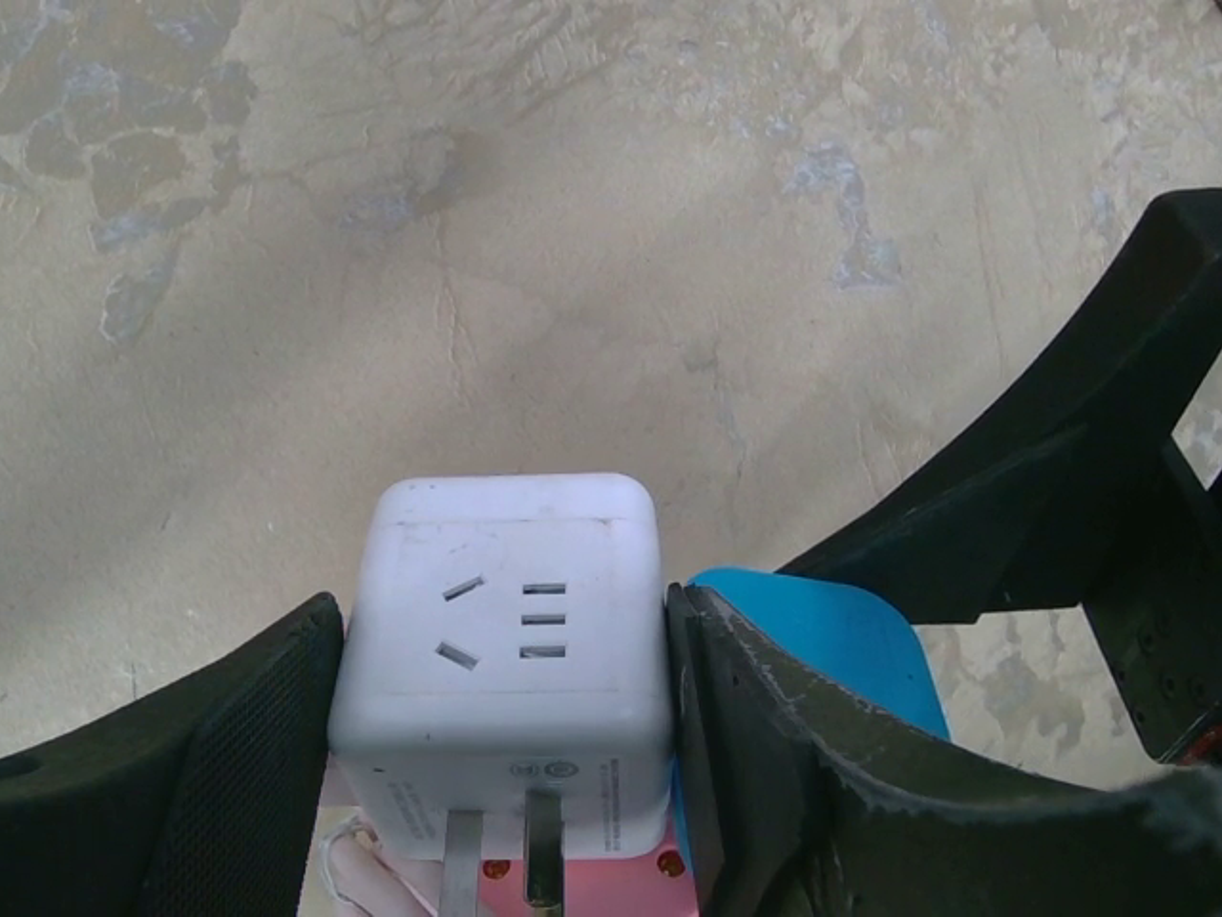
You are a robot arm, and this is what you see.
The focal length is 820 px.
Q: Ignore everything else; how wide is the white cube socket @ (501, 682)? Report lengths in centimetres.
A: Approx. 5.3 cm.
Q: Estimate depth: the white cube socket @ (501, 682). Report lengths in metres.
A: Approx. 0.131 m.
